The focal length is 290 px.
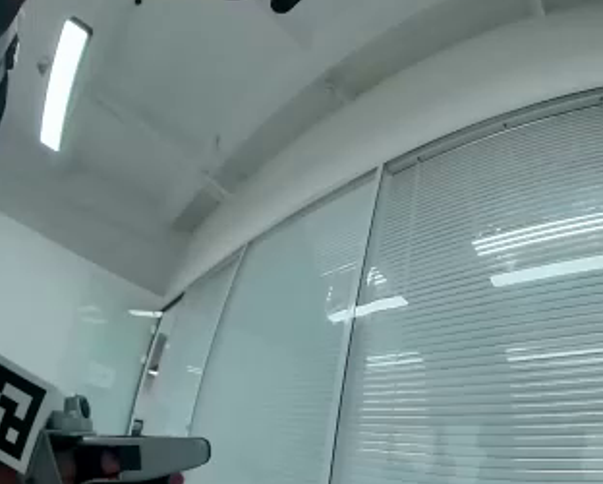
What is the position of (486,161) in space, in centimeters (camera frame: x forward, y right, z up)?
(73.7, 48.8, 25.9)

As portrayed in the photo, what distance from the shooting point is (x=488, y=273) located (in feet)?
1.741

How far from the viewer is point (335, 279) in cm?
91.8

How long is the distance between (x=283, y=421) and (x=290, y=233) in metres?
0.808

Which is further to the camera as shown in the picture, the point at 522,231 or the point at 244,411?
the point at 244,411

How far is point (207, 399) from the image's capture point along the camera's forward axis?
1170mm

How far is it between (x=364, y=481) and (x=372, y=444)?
83mm

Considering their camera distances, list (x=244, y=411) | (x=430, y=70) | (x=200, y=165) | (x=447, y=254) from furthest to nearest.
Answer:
1. (x=200, y=165)
2. (x=430, y=70)
3. (x=244, y=411)
4. (x=447, y=254)

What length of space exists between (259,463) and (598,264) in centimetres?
100.0

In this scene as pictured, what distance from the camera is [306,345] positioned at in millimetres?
849

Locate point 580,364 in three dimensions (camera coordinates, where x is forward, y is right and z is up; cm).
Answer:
(28.8, 43.1, -17.0)

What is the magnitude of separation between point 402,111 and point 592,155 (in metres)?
0.873

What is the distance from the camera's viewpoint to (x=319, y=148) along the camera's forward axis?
166.2cm

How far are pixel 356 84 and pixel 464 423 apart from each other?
1754 mm

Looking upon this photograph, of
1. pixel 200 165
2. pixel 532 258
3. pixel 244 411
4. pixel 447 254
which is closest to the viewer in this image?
pixel 532 258

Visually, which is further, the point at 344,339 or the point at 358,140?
the point at 358,140

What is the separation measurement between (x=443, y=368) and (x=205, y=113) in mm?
2025

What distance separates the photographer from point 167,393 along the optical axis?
1624 millimetres

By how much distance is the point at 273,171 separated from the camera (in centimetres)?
203.0

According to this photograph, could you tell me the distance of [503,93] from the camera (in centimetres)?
85.6

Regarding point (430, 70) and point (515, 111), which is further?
point (430, 70)

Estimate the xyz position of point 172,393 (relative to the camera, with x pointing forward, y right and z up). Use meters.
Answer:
(1.540, -0.765, -0.767)

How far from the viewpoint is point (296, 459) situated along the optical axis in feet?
2.079
